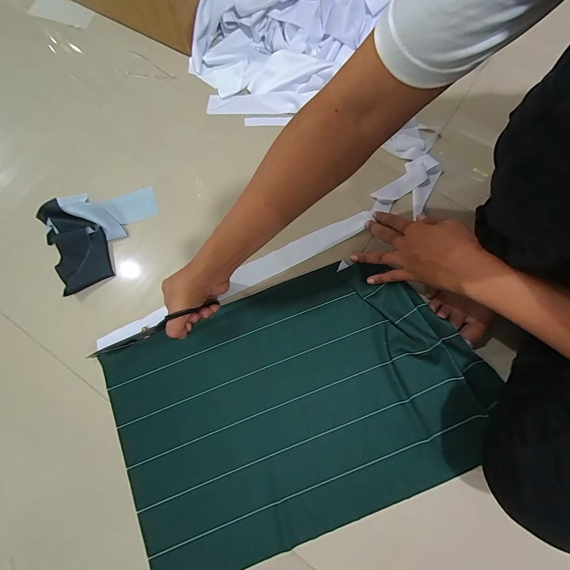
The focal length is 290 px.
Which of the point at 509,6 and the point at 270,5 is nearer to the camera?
the point at 509,6

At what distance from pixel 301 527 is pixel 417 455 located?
19.5 cm

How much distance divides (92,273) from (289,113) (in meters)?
0.460

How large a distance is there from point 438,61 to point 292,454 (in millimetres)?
483

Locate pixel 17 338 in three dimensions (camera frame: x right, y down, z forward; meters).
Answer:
(-0.468, 0.093, 0.515)

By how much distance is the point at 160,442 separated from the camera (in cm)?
44.5

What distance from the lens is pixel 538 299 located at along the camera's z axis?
305mm

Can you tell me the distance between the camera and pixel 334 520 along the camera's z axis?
419 millimetres

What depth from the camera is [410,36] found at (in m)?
0.222

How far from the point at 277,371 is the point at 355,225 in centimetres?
28.1

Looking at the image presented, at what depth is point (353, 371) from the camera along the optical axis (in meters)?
0.463

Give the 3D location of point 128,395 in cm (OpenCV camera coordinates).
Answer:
(-24.6, 17.3, 46.3)

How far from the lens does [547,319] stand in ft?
0.981

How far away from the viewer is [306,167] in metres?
0.328

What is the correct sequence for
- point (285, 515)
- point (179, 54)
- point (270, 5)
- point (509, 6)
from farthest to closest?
point (179, 54) → point (270, 5) → point (285, 515) → point (509, 6)

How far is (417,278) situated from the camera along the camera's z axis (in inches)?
16.74

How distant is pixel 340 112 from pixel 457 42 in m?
0.107

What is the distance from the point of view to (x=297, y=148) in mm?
317

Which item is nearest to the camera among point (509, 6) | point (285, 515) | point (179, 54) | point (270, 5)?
point (509, 6)

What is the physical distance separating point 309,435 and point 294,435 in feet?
0.075

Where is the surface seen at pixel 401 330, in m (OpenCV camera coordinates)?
(0.185, 0.072, 0.466)

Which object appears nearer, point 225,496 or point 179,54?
point 225,496

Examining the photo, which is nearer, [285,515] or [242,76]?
[285,515]
